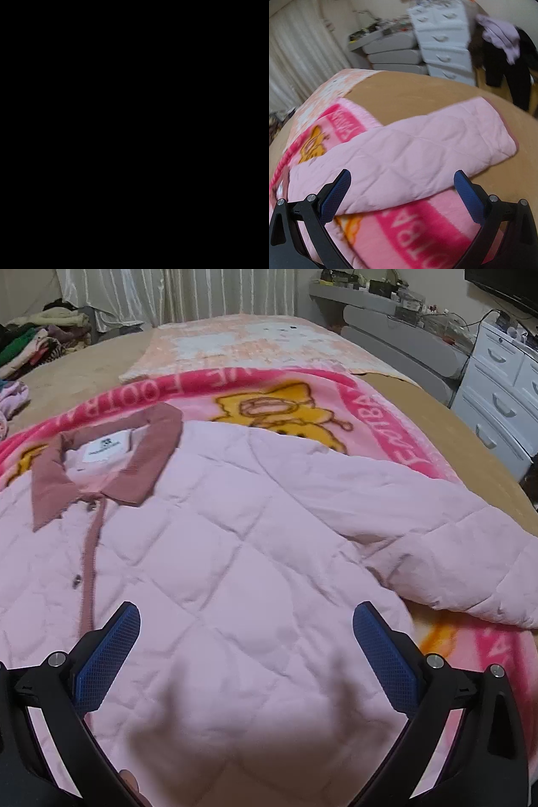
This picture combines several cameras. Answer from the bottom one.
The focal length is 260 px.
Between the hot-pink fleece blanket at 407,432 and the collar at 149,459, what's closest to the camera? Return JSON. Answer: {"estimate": "collar"}
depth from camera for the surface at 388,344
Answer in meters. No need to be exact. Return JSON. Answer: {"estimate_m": 1.20}
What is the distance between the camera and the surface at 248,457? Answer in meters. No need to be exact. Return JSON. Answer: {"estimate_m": 0.27}
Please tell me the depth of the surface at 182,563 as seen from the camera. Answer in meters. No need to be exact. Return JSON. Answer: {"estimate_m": 0.20}
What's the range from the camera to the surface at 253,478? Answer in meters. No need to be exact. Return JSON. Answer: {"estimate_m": 0.25}
